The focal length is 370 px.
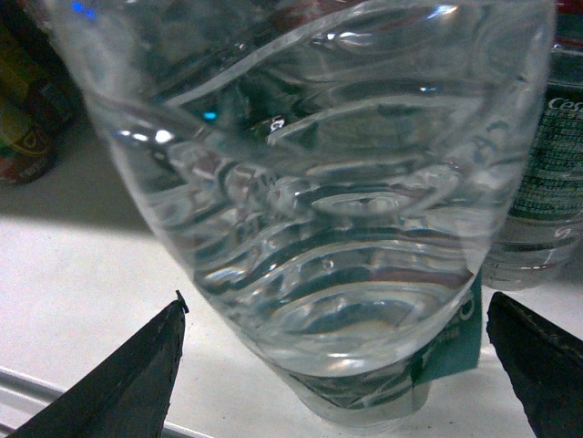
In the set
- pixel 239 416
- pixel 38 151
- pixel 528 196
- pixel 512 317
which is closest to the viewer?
pixel 512 317

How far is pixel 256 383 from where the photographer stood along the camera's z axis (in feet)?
0.614

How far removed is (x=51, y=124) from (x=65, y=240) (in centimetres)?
14.4

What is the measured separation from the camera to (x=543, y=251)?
156 mm

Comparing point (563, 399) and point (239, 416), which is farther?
point (239, 416)

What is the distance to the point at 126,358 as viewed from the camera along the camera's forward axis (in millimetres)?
76

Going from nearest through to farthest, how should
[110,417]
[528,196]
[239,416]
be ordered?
[110,417], [528,196], [239,416]

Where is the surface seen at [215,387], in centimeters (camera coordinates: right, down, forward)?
(-4.3, 8.4, 19.0)

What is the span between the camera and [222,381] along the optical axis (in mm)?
191

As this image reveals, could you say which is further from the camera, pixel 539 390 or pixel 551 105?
pixel 551 105

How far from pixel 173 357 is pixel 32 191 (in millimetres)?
329

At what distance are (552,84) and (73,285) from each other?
0.943 ft

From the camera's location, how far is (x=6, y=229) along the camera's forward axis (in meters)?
0.307

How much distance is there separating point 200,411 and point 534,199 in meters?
0.179

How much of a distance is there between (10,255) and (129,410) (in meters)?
0.289

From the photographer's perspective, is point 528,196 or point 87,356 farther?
point 87,356

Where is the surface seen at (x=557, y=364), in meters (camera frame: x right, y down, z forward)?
(0.054, 0.029, 0.076)

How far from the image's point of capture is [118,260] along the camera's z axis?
0.259 metres

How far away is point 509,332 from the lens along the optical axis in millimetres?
89

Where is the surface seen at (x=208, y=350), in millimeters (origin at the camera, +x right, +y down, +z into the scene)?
(-50, 69, 203)

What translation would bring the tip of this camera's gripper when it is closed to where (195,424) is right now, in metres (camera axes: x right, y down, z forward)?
(-0.060, 0.076, 0.080)

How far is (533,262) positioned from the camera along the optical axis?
16.4cm

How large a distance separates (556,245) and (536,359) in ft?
0.303

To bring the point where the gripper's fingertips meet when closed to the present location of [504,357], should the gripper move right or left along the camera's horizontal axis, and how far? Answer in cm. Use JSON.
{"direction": "right", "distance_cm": 4.4}

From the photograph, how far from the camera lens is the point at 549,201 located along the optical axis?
131 millimetres

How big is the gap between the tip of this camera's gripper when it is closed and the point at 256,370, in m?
0.109

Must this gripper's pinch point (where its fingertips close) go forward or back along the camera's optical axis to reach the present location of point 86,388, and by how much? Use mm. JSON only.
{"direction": "back", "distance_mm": 33}
